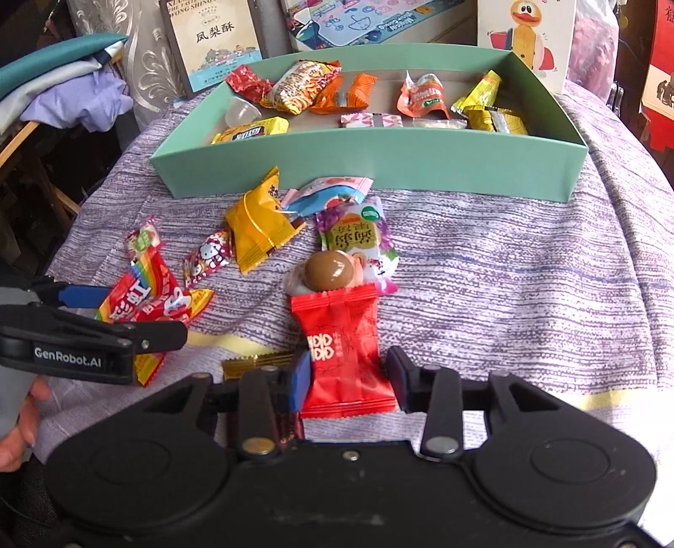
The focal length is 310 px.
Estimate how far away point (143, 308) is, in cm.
18.2
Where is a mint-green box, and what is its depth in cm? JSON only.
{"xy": [541, 164], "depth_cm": 18.8}
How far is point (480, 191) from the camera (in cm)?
22.5
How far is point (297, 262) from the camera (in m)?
0.217
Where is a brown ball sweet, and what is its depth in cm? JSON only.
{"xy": [328, 271], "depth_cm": 18.5}
